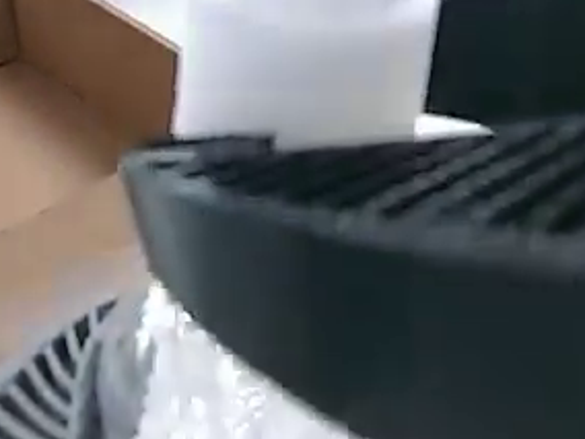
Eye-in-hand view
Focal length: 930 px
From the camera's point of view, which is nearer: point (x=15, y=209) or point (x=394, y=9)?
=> Point (x=394, y=9)
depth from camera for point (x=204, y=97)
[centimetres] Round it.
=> 8 centimetres
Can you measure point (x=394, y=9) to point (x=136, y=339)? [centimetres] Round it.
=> 5 centimetres
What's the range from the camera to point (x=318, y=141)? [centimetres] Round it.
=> 8 centimetres
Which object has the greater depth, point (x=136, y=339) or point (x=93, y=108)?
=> Point (x=93, y=108)
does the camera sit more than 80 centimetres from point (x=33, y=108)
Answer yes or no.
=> No
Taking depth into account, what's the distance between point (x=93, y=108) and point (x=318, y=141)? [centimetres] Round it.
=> 32 centimetres
